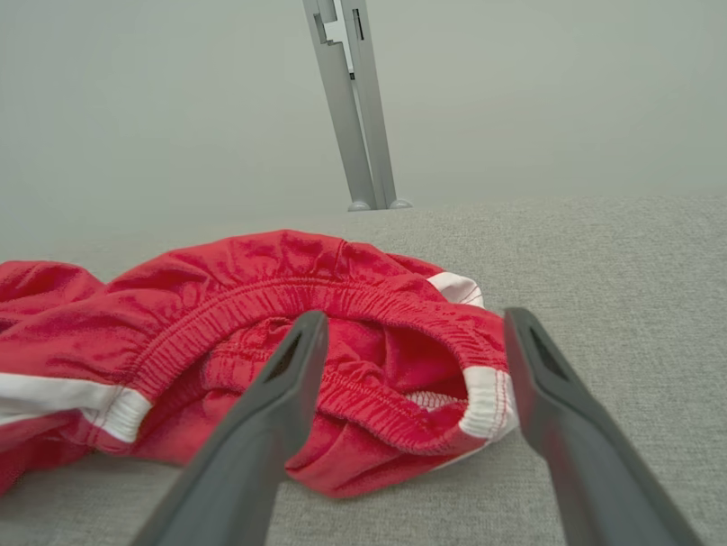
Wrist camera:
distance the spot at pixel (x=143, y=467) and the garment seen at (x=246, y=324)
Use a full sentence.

The vector from the spot at pixel (x=143, y=467) to the garment seen at (x=246, y=324) has a length of 8 centimeters.

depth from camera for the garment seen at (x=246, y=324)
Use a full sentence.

Looking through the camera, the garment seen at (x=246, y=324) is about 19 centimeters away.

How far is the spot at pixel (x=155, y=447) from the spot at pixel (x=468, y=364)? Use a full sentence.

Measured in 3D, the distance from the spot at pixel (x=155, y=447) to the spot at pixel (x=468, y=364) is 14 centimeters.

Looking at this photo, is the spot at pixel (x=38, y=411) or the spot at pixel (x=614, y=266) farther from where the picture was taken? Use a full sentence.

Checking the spot at pixel (x=38, y=411) against the spot at pixel (x=614, y=266), the farther from the camera turns out to be the spot at pixel (x=614, y=266).

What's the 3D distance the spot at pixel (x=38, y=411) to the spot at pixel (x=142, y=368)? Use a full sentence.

distance from the spot at pixel (x=38, y=411) to the spot at pixel (x=142, y=368) is roughly 4 centimeters

